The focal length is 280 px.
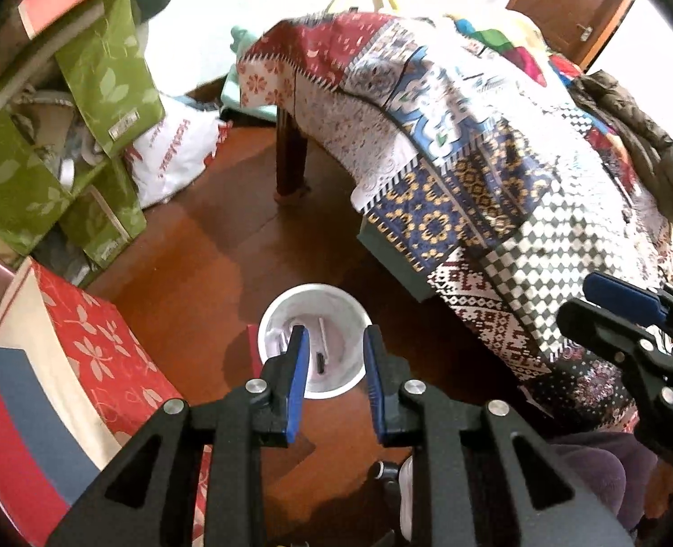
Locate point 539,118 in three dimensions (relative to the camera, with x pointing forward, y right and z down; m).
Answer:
(0.339, 0.370, -0.277)

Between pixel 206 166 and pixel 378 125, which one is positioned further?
pixel 206 166

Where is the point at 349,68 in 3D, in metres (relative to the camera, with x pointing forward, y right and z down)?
(0.286, 0.017, -0.264)

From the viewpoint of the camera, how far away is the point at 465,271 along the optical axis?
0.348 meters

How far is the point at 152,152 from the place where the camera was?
1.800 feet

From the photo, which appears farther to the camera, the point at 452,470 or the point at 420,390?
the point at 420,390

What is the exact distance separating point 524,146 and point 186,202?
0.787m

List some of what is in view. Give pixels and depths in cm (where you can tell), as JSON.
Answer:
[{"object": "small white bin", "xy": [338, 306], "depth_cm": 49.2}, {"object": "red leaf-pattern box", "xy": [96, 331]}, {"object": "dark wooden leg", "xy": [289, 155], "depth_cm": 57.4}]

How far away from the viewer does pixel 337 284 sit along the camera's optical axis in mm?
674

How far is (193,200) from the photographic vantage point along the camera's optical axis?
684 millimetres

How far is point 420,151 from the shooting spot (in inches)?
11.19

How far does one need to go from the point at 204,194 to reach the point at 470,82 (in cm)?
69.9

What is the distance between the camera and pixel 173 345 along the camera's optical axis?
1.810 feet

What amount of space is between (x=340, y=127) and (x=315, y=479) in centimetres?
70.3

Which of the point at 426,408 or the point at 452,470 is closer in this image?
the point at 452,470

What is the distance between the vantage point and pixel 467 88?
0.811 feet

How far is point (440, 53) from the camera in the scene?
0.820 feet

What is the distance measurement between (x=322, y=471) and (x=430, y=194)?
605mm
